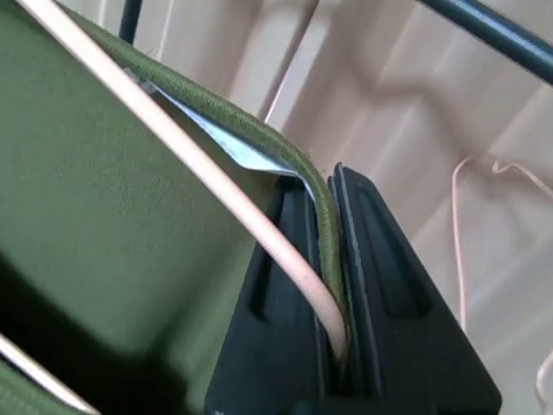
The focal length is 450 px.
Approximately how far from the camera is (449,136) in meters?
0.54

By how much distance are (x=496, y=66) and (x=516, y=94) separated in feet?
0.12

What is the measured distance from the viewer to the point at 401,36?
511 millimetres

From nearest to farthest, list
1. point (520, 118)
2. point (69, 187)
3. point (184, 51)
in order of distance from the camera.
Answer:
point (69, 187) < point (520, 118) < point (184, 51)

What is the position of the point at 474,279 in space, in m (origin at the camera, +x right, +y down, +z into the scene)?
(0.284, 0.103, 0.630)

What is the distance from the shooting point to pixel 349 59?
1.828ft

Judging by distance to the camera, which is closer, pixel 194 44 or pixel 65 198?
pixel 65 198

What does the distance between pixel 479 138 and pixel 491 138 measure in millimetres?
14

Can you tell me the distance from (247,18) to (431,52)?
0.24 meters

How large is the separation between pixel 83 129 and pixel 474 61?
45.3 cm

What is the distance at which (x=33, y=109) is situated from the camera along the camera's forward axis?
176 millimetres

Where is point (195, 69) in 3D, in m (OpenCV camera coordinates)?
(-0.121, -0.208, 0.673)

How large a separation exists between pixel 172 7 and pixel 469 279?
1.945 ft

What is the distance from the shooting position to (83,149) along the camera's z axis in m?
0.17

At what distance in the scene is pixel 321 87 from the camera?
59.8 cm

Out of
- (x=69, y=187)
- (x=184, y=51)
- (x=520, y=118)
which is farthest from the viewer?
(x=184, y=51)

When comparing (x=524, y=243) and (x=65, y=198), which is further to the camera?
(x=524, y=243)

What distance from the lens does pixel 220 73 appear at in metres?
0.65

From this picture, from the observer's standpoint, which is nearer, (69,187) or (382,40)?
(69,187)

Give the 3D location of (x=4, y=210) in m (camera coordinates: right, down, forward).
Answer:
(-0.111, 0.001, 0.186)

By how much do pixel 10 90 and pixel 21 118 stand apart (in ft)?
0.04

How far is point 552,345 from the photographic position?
611mm

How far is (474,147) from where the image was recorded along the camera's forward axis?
525 mm
